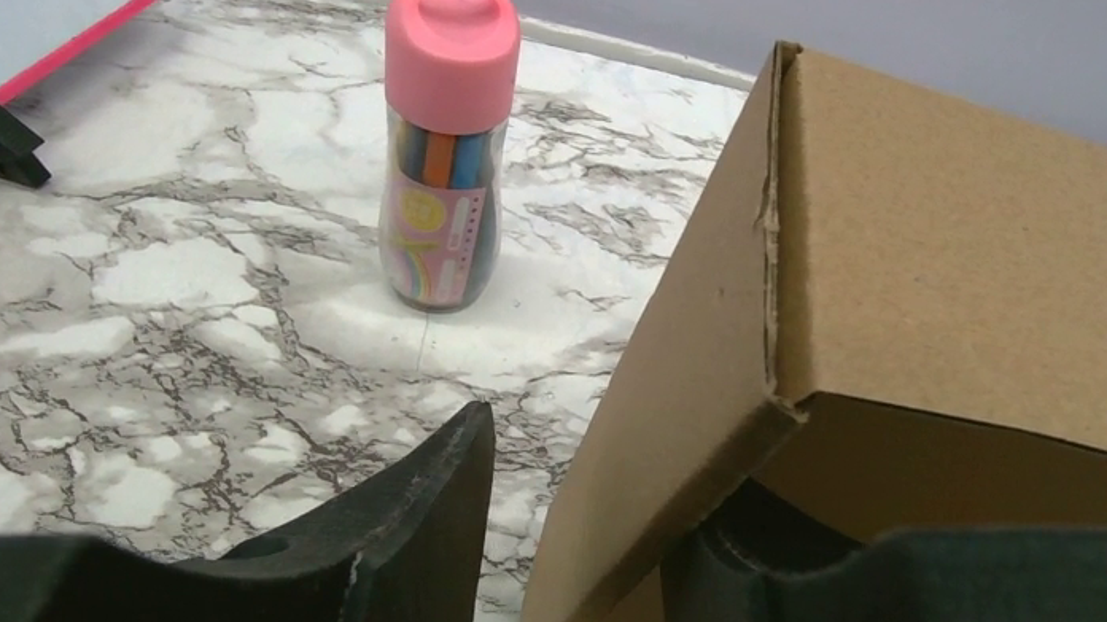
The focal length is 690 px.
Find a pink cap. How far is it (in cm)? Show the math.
Position in the image: (454, 26)
Edge pixels: (385, 54), (517, 54)
Span in the image = 517 − 385 = 132 px
True span ≈ 4.1 cm
Depth = focal length × true span / span in the image = 690 × 4.1 / 132 = 21.4 cm
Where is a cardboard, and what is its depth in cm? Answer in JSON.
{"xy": [950, 341], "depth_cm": 7.8}
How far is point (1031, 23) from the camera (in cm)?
46.6
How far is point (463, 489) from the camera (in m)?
0.114
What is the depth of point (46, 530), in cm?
21.8
